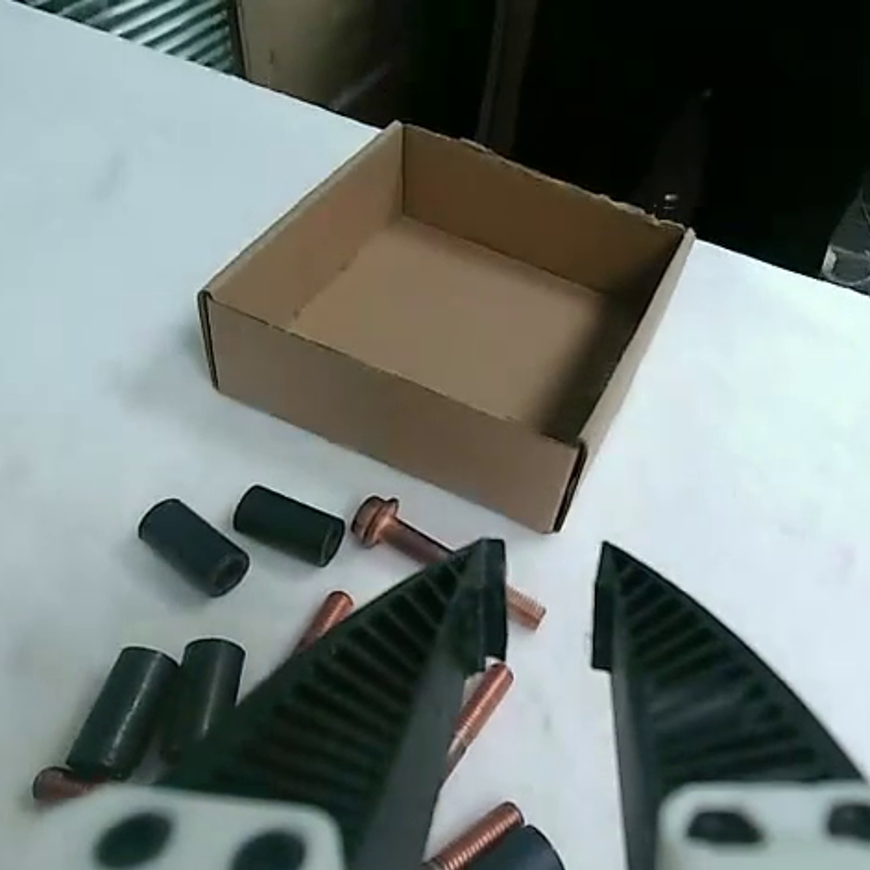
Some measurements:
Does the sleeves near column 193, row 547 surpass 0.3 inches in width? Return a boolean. true
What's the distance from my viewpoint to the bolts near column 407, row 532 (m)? 0.296 metres
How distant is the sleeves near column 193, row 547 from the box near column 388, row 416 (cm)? 7.8 centimetres
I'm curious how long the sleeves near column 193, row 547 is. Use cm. 3.7 centimetres
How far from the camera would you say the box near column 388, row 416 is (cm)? 30.1 centimetres
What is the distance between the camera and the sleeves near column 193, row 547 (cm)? 27.0 centimetres
